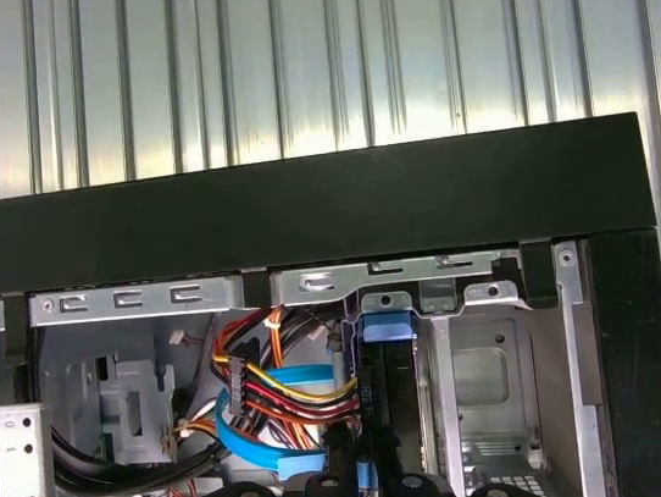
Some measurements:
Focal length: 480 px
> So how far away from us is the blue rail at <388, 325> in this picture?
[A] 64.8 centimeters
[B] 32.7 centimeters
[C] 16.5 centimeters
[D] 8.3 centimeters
[C]
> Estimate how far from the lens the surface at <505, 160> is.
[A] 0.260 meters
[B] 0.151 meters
[B]
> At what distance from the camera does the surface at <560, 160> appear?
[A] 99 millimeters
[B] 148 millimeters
[B]
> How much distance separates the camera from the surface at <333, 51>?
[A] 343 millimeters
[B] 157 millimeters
[A]
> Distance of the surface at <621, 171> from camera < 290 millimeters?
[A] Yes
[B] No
[A]
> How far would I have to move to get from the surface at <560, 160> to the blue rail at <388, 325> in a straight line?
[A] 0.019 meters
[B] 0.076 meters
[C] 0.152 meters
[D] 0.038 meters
[B]
